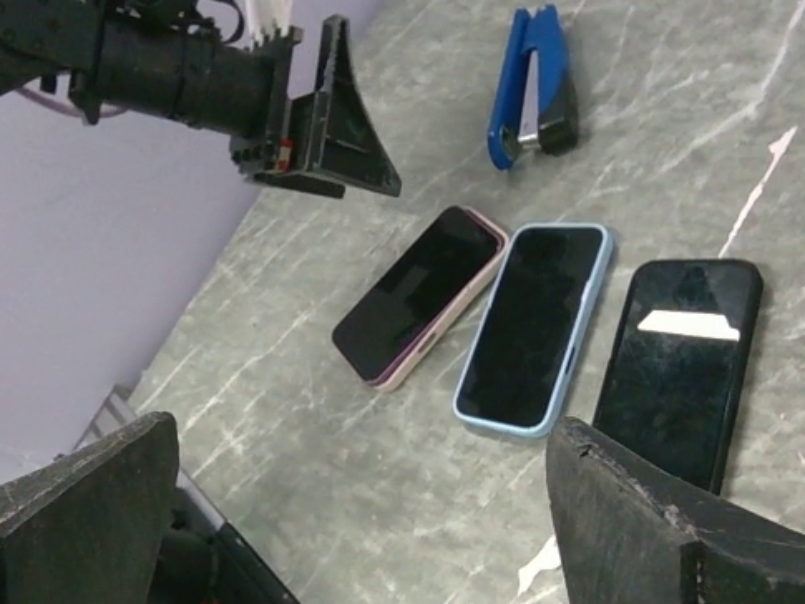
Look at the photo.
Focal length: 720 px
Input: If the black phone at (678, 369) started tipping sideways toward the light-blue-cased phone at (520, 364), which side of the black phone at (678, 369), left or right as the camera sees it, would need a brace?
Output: left
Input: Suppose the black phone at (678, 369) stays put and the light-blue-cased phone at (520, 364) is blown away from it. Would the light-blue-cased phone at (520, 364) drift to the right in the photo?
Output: no
